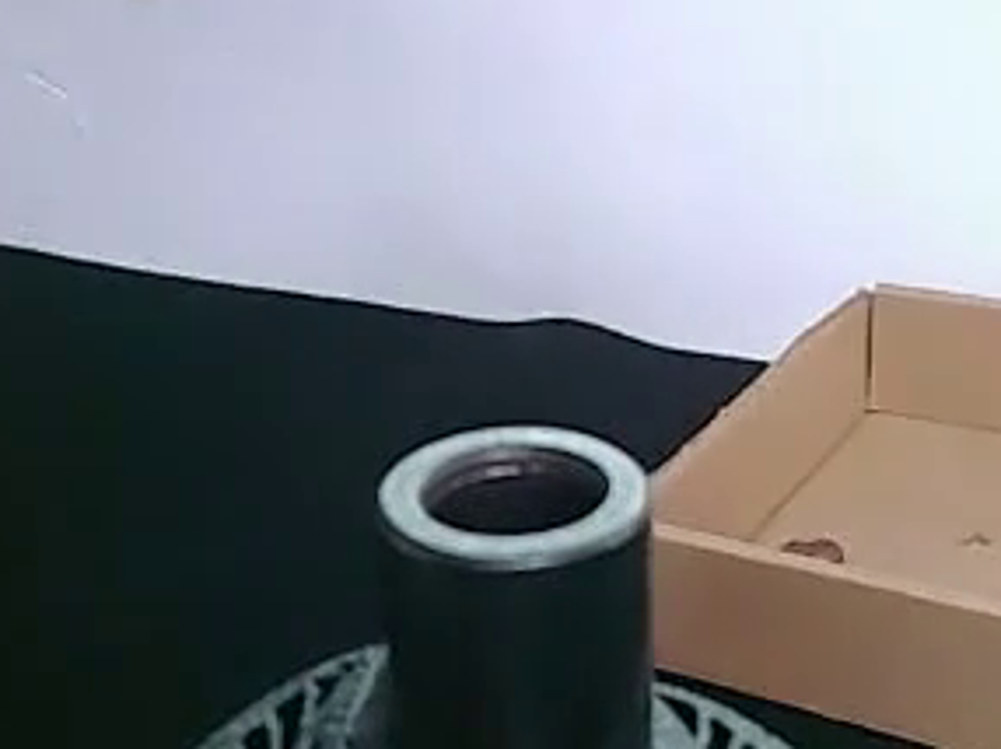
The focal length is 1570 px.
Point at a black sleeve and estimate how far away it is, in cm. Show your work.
Position in the image: (516, 687)
Edge pixels: (392, 716), (653, 690)
Span in the image = √((653 - 392)² + (716 - 690)²) = 262 px
Real span ≈ 1.9 cm
Distance = focal length · real span / span in the image = 1570 · 1.9 / 262 = 11.4 cm
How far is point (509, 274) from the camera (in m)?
0.56
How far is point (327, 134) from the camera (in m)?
0.57
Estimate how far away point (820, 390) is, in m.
0.44
